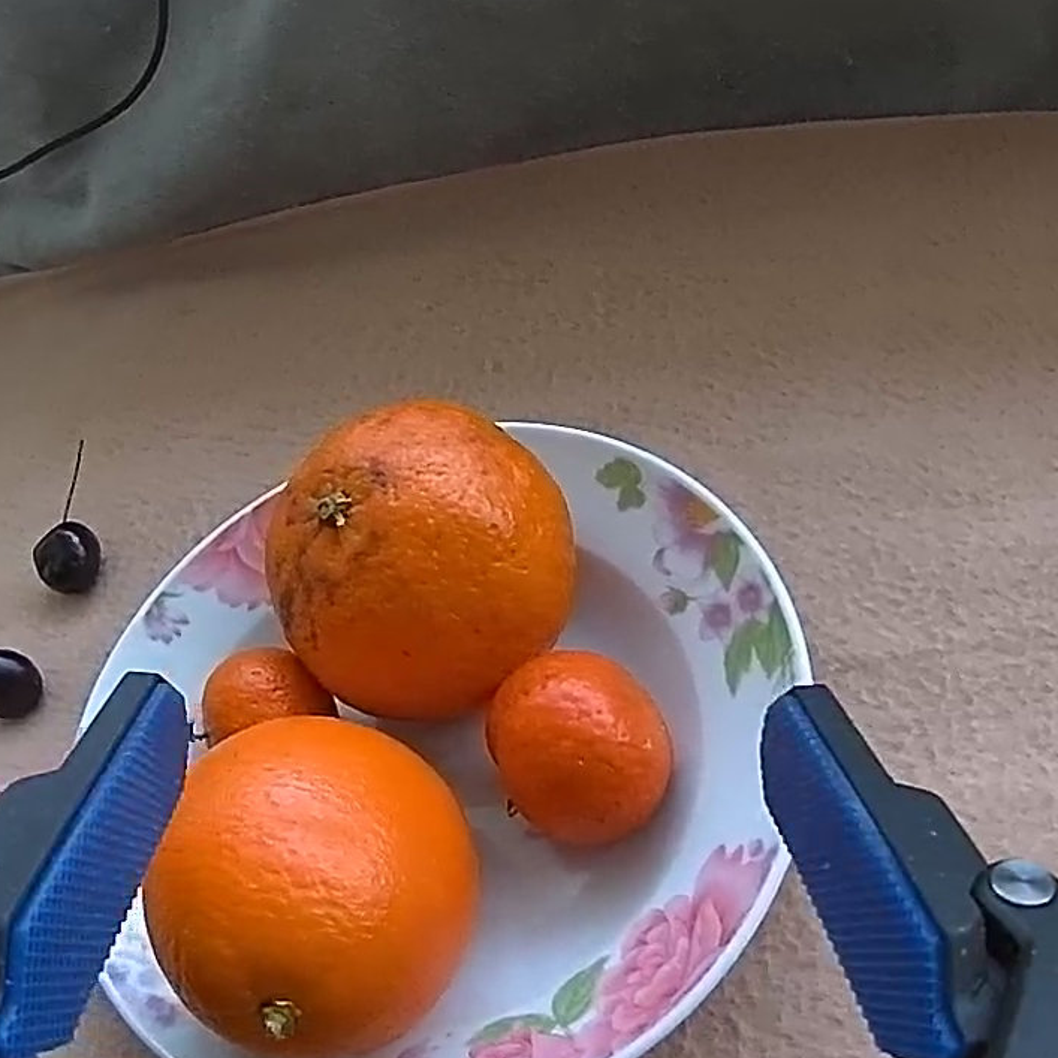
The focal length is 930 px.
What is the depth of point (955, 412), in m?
0.233
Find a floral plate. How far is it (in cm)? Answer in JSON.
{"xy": [588, 961], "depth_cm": 15.9}
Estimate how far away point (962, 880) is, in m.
0.071
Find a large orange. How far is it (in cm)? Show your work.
Location: (422, 542)
Opposite edges: (302, 659), (533, 455)
Size in the image = sqrt((533 - 302)^2 + (659 - 455)^2) = 308 px
True size: about 6.8 cm
Distance from the camera = focal length * true size / size in the image = 930 * 6.8 / 308 = 20.5 cm
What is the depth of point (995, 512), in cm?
21.0
